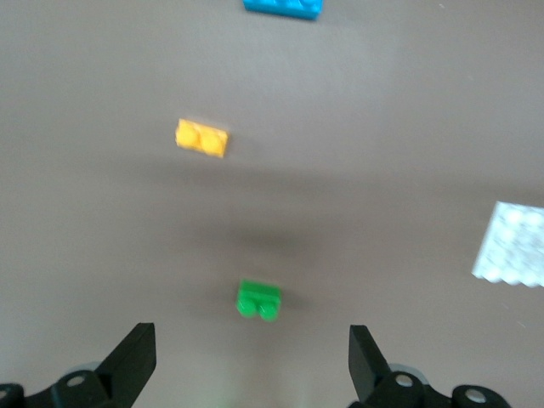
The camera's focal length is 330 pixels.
camera range to the spot at pixel [489, 70] (inches):
17.6
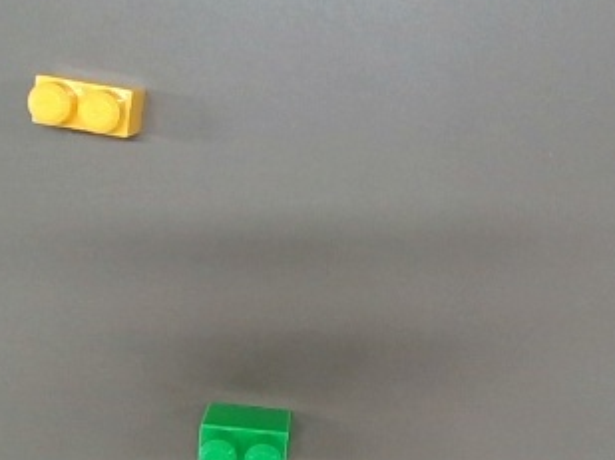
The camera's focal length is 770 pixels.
camera range to the spot at pixel [412, 349] (inches):
22.7
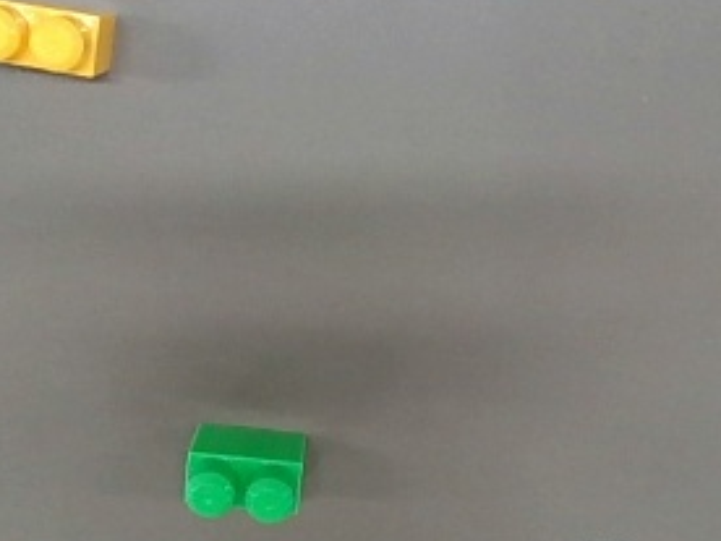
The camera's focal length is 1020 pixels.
camera range to the spot at pixel [518, 103] (inches):
21.4
